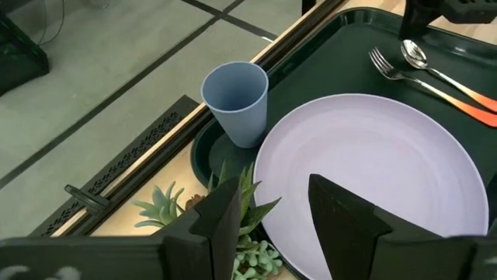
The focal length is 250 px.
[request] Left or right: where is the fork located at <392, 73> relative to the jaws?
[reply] My answer: right.
